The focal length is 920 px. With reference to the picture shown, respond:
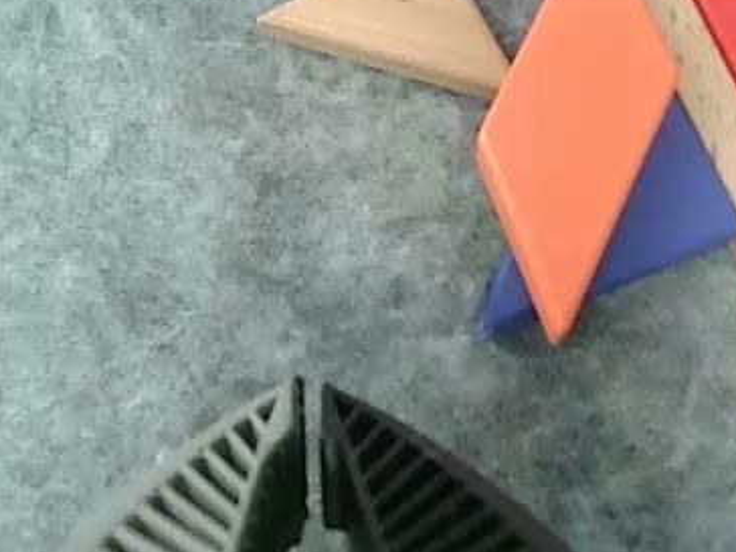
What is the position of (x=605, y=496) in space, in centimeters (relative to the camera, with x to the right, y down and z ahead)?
(3.6, 3.3, 13.7)

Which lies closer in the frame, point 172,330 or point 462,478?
point 462,478

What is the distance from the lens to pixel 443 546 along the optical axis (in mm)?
94

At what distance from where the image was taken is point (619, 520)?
13.6 cm

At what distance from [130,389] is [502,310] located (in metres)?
0.057

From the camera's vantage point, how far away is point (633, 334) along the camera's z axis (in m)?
0.140

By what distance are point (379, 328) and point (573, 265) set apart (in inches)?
1.33

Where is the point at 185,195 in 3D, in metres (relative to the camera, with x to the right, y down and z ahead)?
(-0.028, -0.013, 0.143)

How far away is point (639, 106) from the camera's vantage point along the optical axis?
4.94 inches

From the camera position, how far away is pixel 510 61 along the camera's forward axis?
0.145 m

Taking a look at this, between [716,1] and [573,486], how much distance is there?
0.078 metres

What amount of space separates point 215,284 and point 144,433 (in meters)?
0.025

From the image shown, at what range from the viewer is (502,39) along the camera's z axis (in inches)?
5.77

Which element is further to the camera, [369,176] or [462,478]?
[369,176]

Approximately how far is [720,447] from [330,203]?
0.229 ft

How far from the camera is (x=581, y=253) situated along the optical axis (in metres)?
0.120

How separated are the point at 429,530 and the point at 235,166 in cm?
7.0

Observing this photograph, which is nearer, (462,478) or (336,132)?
(462,478)

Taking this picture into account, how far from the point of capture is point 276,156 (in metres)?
0.144

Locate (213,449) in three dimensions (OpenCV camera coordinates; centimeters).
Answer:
(-1.8, 2.1, 11.0)

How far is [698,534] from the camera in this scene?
0.447 ft
